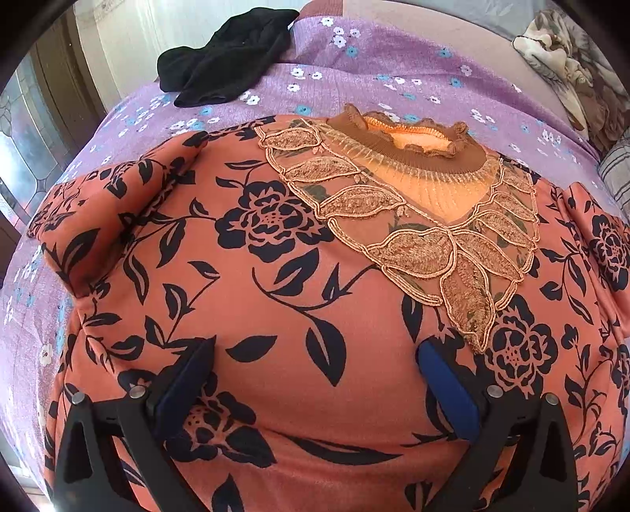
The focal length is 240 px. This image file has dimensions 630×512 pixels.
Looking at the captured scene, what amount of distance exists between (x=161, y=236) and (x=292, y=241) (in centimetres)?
9.2

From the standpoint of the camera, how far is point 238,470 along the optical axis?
71 mm

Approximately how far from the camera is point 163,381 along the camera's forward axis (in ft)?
0.228

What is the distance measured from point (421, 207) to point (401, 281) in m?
0.060

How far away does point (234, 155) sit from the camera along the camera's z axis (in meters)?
0.177

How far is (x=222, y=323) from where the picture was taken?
0.110 meters

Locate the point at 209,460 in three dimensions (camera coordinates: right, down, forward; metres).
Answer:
(-0.044, 0.081, 0.072)

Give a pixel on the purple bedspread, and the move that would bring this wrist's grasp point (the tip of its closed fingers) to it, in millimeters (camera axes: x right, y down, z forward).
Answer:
(394, 75), offset (139, -372, 168)

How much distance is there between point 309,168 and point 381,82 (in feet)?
0.913

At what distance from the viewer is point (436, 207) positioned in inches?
5.71

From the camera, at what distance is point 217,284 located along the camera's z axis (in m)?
0.121

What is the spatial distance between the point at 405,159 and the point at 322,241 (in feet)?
0.349

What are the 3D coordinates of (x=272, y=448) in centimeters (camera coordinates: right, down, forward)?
(-1.7, 7.3, 7.9)

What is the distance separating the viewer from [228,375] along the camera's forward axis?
97mm

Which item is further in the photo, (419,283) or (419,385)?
(419,283)

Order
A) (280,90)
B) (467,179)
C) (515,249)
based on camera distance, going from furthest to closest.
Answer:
(280,90) → (467,179) → (515,249)

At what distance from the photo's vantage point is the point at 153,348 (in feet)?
0.332

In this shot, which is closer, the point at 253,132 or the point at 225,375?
the point at 225,375
